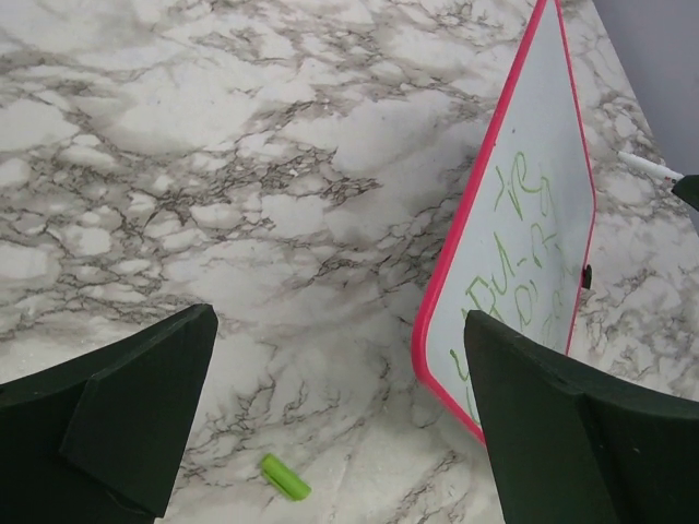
[INFO] the small bright green cap seen at [285, 478] depth from viewpoint: 31 cm
[INFO] pixel [83, 436] depth from viewpoint: 8 cm
[INFO] pixel [85, 275] depth from viewpoint: 30 cm
[INFO] pixel [270, 409] depth from viewpoint: 33 cm
[INFO] pixel [116, 266] depth from viewpoint: 31 cm
[INFO] pixel [155, 316] depth from viewpoint: 31 cm
[INFO] foreground pick, pixel [81, 195] vs pixel [644, 189]: pixel [81, 195]
